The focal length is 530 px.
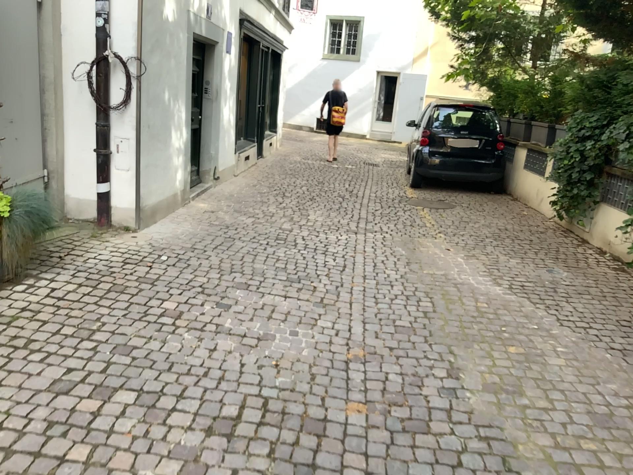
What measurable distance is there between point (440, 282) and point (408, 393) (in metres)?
1.92

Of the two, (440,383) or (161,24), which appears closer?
(440,383)

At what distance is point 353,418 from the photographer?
2430mm

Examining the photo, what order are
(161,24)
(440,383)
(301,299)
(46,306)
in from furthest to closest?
(161,24)
(301,299)
(46,306)
(440,383)

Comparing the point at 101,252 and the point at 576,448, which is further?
the point at 101,252

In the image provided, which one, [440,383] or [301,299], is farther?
[301,299]

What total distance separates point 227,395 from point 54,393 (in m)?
0.76

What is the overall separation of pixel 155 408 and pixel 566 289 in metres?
3.54

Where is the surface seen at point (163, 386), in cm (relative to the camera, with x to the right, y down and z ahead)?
(-70, 70, 249)

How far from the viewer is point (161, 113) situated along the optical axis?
4.98 metres

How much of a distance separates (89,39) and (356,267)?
303cm

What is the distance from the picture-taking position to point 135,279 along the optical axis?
3.71 meters

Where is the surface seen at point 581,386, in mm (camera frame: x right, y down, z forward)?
(1453, 798, 2852)

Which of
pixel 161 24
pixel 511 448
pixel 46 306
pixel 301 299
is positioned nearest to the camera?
pixel 511 448

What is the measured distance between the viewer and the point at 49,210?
3.49 metres

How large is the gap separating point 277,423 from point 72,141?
355cm

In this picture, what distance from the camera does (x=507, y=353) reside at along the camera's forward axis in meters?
3.17

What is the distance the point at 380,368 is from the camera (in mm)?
2902

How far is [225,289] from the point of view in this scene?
12.3 ft

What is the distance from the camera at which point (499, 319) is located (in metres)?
3.70

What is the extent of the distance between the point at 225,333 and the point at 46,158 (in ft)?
8.48

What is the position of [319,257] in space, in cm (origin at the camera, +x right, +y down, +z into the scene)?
(7, 18, 479)

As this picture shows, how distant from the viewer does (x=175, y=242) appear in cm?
462
